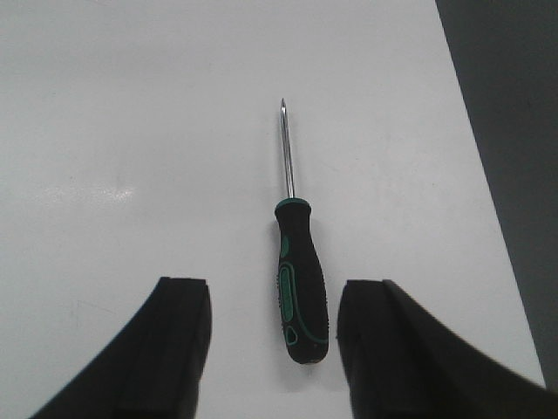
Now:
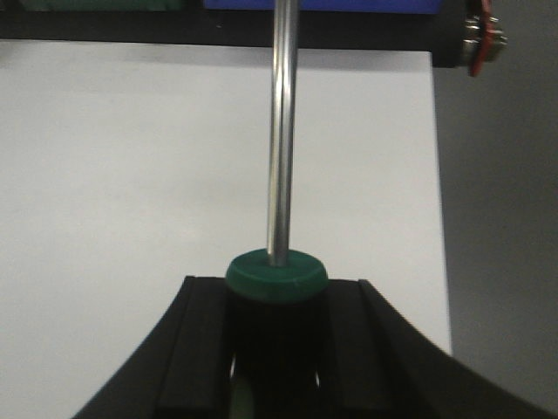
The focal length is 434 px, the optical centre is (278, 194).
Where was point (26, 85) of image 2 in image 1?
out of view
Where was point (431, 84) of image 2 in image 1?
out of view
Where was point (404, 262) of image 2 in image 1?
[426, 254]
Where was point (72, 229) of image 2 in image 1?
out of view
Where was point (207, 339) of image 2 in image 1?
on the gripper
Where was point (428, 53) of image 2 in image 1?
out of view
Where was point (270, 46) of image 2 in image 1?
out of view
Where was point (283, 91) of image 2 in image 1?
moved
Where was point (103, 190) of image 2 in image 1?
out of view
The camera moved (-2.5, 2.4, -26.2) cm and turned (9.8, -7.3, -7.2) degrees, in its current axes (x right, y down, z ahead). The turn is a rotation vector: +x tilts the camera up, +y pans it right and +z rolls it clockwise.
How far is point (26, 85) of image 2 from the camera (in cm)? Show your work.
Same point in image 1: out of view, so can't triangulate
Estimated depth ~ 81.5 cm
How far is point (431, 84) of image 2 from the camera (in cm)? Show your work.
Same point in image 1: out of view, so can't triangulate
Estimated depth ~ 71.0 cm
